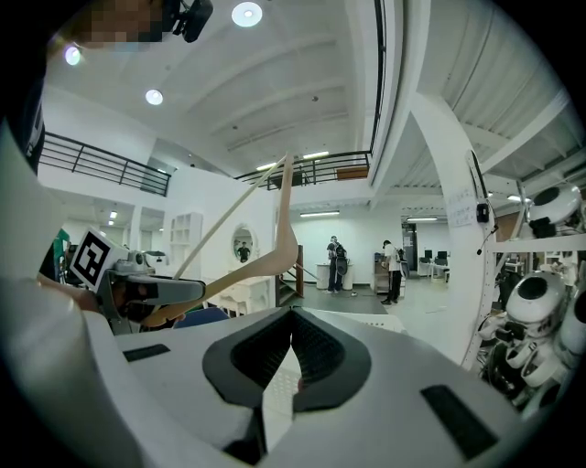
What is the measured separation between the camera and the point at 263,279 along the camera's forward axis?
1.87m

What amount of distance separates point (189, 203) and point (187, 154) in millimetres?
4205

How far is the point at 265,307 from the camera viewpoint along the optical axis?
73.00 inches

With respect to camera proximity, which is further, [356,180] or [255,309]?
[356,180]

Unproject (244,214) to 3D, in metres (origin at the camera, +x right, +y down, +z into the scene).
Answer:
(-0.821, -0.362, 2.178)

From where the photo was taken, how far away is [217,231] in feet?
7.71

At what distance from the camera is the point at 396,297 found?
308.3 centimetres

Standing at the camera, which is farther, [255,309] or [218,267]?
[218,267]

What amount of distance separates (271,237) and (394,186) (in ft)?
10.13

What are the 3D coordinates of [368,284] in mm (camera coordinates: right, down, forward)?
(2388, 1554, 3966)

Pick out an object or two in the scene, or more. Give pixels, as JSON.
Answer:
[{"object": "hanger", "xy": [266, 260]}]

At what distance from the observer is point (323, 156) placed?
139.00 inches

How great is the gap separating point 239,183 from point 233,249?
1.15m

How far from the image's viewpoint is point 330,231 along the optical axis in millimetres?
4424

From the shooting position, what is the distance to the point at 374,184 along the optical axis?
2737mm

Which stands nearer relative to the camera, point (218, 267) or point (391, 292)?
point (218, 267)

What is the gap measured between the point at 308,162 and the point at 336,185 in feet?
4.13

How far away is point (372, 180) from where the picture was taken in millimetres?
2717
